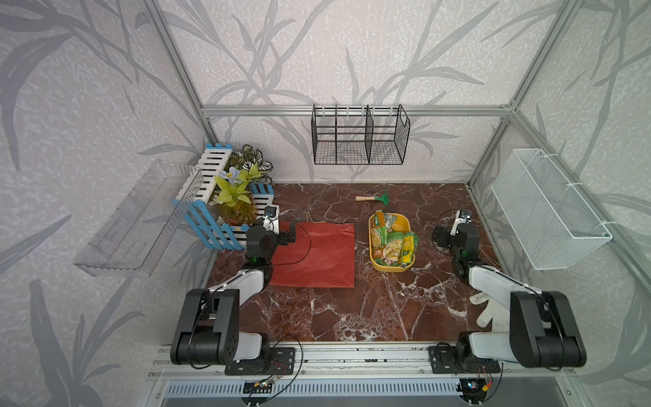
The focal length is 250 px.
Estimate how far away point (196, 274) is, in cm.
97.0
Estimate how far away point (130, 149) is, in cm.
67.0
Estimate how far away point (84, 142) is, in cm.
55.5
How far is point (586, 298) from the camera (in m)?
0.699
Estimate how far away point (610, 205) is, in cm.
63.9
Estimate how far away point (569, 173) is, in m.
0.732
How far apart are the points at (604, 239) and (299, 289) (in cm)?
86.9
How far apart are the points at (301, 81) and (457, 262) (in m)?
0.797
